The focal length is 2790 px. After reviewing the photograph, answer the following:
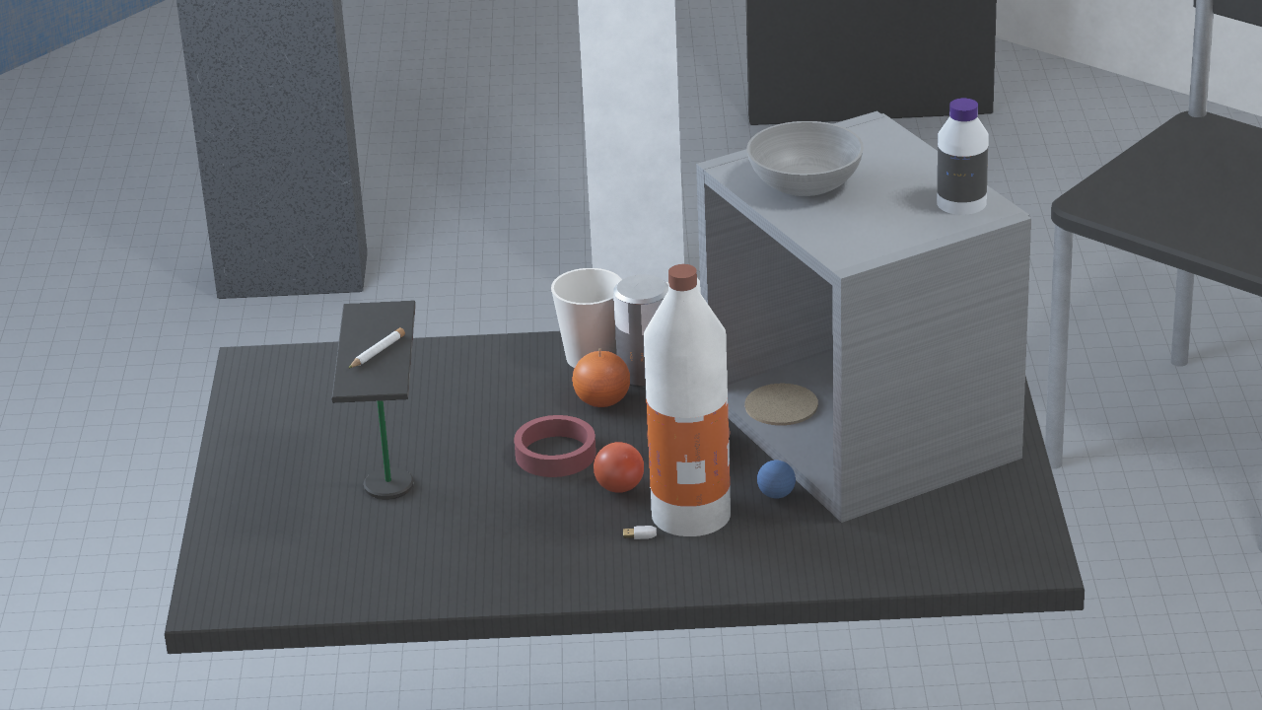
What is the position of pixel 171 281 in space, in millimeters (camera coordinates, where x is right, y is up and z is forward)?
(-824, 132, 5010)

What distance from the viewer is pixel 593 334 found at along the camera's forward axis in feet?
10.95

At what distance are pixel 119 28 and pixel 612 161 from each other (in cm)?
168.3

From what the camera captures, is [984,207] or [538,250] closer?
[984,207]

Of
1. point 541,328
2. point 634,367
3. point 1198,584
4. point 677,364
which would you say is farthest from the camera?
point 541,328

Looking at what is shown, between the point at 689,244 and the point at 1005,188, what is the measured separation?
611 millimetres

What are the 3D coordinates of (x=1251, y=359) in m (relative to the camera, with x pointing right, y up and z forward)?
(1.030, -0.007, 4.638)

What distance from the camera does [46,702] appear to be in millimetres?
3988

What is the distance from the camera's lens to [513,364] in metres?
3.39

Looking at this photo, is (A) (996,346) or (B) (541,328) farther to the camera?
(B) (541,328)

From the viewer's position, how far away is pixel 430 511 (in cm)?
313.3

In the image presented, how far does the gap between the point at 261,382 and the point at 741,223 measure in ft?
2.06

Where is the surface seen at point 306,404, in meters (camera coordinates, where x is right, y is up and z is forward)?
(-0.388, -0.059, 3.334)

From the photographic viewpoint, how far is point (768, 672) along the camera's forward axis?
13.058 ft

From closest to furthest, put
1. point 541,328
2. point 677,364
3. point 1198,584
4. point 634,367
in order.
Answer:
point 677,364
point 634,367
point 1198,584
point 541,328

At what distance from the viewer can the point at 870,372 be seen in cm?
300.0

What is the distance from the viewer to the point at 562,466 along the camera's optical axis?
317.5 cm

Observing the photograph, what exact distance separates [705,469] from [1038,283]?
1.97m

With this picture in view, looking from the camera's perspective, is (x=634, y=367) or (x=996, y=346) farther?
(x=634, y=367)

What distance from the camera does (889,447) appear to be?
10.055ft

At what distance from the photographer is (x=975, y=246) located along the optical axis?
2.99 metres

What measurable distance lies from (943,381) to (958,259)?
14.8 centimetres

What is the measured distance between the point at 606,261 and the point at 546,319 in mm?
151
